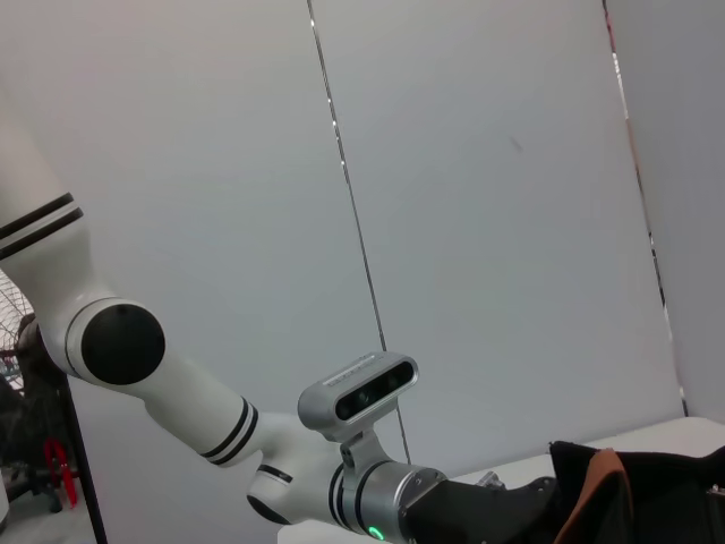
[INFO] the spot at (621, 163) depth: 0.941 m
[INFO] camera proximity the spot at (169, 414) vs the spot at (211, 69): the spot at (169, 414)
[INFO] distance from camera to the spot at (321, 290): 0.901 m
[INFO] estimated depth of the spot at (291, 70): 0.886 m
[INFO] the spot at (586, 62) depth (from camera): 0.930 m
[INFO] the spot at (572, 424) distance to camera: 0.945 m
